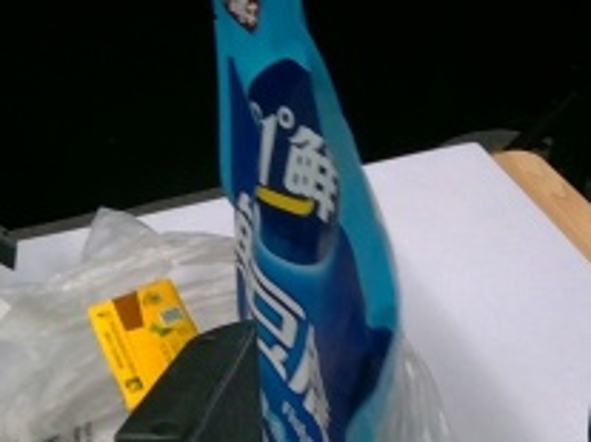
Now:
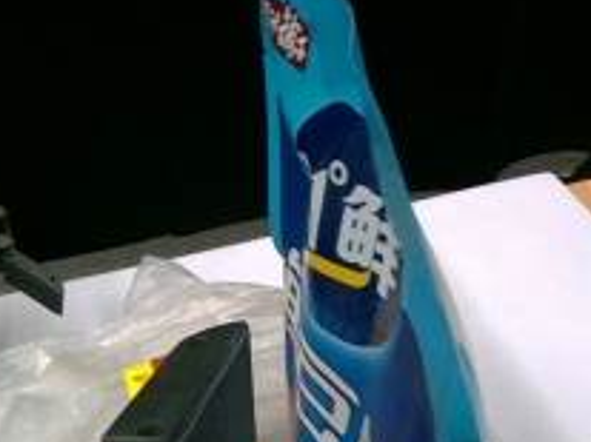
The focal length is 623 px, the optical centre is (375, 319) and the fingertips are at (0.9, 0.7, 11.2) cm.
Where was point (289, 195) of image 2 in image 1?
[239, 141]
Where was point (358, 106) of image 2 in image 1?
[304, 62]
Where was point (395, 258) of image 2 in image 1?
[334, 185]
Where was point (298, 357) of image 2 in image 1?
[250, 287]
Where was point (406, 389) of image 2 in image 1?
[343, 290]
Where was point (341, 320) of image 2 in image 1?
[288, 244]
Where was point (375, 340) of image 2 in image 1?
[317, 259]
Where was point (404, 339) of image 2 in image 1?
[341, 251]
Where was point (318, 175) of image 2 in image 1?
[267, 120]
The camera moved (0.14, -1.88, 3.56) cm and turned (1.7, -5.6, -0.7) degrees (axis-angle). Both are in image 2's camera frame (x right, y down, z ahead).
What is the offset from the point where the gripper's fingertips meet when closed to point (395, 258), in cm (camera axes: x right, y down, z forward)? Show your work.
Match in image 1: (334, 185)
Lens distortion: small
Without the rotation = (334, 185) rotated by (-1.7, 5.6, 0.7) degrees = (397, 204)
Disparity in y = 204 - 258 = -54 px
Pixels from centre = 204 - 319 = -115 px
Depth = (focal length · move down - pixels from centre · move ahead) / disparity = (623 · (-1.88) - (-115) · 3.56) / (-54) = (-1171.24 - (-409.4)) / (-54) = -761.84 / (-54) = 14.1 cm
Right of the camera = (x - centre x) · depth / focal length = (395 - 375) · 14.1 / 623 = 0.5 cm
Down from the camera = (y - centre y) · depth / focal length = (258 - 319) · 14.1 / 623 = -1.4 cm
From the fingertips = (right, down, depth) - fingertips = (0.5, -1.4, 14.1) - (0.9, 0.7, 11.2) = (-0.4, -2.1, 2.9) cm
Is that point where the fingertips would close? no
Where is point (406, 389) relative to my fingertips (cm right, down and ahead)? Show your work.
Match in image 1: (343, 290)
Lens distortion: small
Without the rotation = (343, 290) rotated by (-1.7, 5.6, 0.7) degrees = (404, 309)
Disparity in y = 309 - 389 = -80 px
Pixels from centre = 309 - 319 = -10 px
Depth = (focal length · move down - pixels from centre · move ahead) / disparity = (623 · (-1.88) - (-10) · 3.56) / (-80) = (-1171.24 - (-35.6)) / (-80) = -1135.64 / (-80) = 14.2 cm
Right of the camera = (x - centre x) · depth / focal length = (406 - 375) · 14.2 / 623 = 0.7 cm
Down from the camera = (y - centre y) · depth / focal length = (389 - 319) · 14.2 / 623 = 1.6 cm
From the fingertips = (right, down, depth) - fingertips = (0.7, 1.6, 14.2) - (0.9, 0.7, 11.2) = (-0.2, 0.9, 3.0) cm
Is that point where the fingertips would close? no
